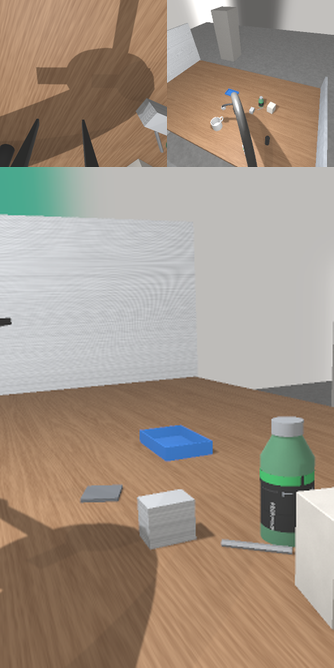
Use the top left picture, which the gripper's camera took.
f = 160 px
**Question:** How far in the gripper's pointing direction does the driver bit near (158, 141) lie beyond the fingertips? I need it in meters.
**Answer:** Depth-wise, along the approach, the driver bit near (158, 141) lies in front of the fingers by 0.145 meters.

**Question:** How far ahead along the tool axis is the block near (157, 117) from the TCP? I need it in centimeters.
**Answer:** The remaining forward travel before the fingers are even with the block near (157, 117) is 10.1 centimeters.

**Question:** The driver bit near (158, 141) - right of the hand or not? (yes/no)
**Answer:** yes

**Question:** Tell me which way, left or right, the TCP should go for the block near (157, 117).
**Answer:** The block near (157, 117) lies to the gripper's right.

